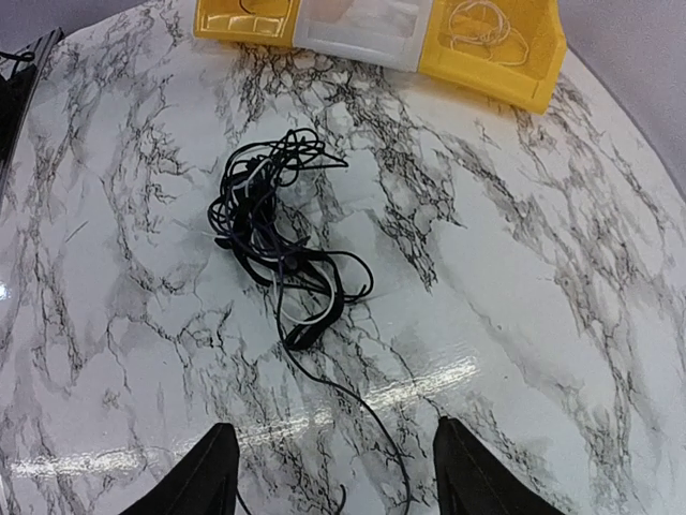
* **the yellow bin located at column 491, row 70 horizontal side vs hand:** right
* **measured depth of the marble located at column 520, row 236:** 25.5 cm
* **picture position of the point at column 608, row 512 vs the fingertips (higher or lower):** lower
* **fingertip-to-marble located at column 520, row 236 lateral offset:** 14.0 cm right
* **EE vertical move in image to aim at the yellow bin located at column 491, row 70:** up
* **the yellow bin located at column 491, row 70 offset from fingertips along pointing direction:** 25.1 cm
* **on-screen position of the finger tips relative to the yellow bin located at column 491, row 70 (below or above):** below
